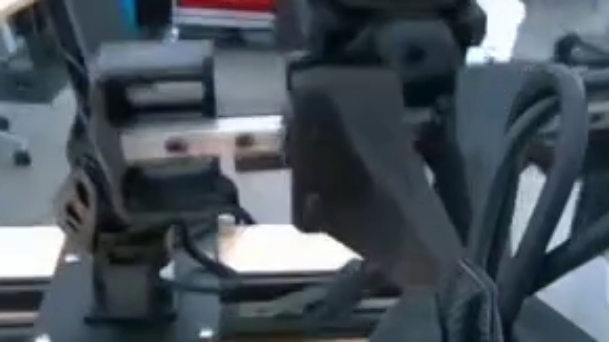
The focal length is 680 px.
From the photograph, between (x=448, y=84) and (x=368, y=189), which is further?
(x=448, y=84)

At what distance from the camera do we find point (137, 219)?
0.439m

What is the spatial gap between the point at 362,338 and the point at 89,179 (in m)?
0.238

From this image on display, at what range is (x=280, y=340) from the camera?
52.7 centimetres

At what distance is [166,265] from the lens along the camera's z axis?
51.0 cm

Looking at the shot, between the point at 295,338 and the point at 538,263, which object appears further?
the point at 295,338

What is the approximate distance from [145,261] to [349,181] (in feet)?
1.074

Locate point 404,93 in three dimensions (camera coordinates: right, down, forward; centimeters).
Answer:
(3.1, -2.4, 21.1)

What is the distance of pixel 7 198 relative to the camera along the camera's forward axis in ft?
7.774

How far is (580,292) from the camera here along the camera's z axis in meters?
0.516

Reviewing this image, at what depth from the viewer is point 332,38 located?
21.3 cm

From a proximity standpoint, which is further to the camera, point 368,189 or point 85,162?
point 85,162

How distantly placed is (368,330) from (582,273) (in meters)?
0.178

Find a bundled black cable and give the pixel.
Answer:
(593, 166)

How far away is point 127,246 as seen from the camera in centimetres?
48.2

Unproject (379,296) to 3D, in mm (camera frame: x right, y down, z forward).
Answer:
(62, 104, 554)

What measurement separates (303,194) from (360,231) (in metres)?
0.027

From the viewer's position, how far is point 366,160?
181mm
